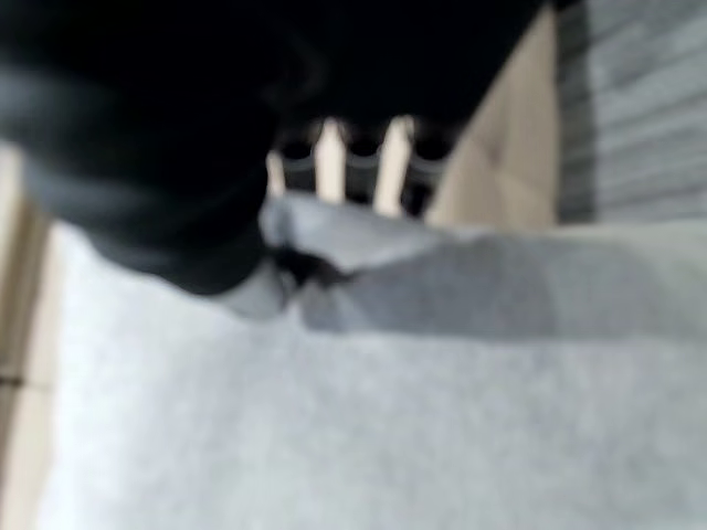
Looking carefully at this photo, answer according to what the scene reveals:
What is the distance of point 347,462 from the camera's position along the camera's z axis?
0.331 feet

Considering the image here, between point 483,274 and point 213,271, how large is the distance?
89mm

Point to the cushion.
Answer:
(420, 410)

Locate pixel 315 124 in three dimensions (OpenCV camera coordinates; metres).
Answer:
(-0.005, -0.035, 0.078)

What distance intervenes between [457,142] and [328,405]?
9.0cm

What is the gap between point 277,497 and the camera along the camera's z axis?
0.100 meters

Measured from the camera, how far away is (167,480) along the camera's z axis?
10.4 centimetres

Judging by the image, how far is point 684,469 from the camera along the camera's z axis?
9.1 cm

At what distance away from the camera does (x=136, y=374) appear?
4.52 inches

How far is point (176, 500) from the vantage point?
102 millimetres

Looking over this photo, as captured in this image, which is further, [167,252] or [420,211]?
[420,211]

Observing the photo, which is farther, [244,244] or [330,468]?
[330,468]

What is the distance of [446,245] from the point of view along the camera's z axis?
120 millimetres

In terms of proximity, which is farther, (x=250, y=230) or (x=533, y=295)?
(x=533, y=295)

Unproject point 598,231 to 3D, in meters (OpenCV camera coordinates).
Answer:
(0.095, -0.018, 0.127)

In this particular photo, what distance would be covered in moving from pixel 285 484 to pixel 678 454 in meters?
0.108

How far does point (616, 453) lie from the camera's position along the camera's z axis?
3.74 inches
